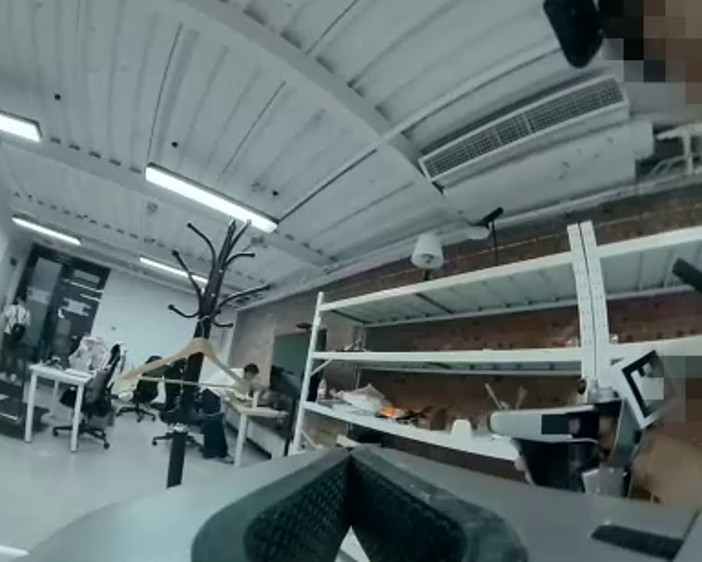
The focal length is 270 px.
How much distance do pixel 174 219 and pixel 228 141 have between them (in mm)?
1880

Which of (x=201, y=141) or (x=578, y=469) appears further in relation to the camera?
(x=201, y=141)

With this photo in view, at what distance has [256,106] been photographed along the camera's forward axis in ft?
5.74

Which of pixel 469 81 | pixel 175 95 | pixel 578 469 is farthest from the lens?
pixel 175 95

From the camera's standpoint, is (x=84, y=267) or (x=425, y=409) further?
(x=84, y=267)

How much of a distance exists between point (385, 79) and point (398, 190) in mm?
1032

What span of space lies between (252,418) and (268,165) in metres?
3.60

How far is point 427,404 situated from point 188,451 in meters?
3.01

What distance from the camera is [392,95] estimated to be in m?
1.60

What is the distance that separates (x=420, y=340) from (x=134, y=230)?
14.530 ft

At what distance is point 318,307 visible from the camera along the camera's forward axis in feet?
7.91

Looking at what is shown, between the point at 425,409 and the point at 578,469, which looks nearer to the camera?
the point at 578,469

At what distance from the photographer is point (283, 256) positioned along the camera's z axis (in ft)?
13.20

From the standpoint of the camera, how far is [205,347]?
2.631 feet

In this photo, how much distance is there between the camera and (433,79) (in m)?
1.45

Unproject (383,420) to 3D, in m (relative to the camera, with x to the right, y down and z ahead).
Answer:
(0.208, 0.851, 1.547)

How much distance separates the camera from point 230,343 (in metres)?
5.87

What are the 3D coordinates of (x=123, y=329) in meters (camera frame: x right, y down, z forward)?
(-4.546, 0.847, 4.463)

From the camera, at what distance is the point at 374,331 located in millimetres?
2712

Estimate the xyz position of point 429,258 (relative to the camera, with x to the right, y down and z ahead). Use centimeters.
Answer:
(51.8, -15.6, 180.5)

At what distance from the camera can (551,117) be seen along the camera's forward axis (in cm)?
122.2

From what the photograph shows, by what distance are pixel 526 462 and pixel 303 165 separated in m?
2.42

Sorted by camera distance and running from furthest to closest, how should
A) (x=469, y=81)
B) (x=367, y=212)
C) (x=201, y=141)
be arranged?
1. (x=367, y=212)
2. (x=201, y=141)
3. (x=469, y=81)
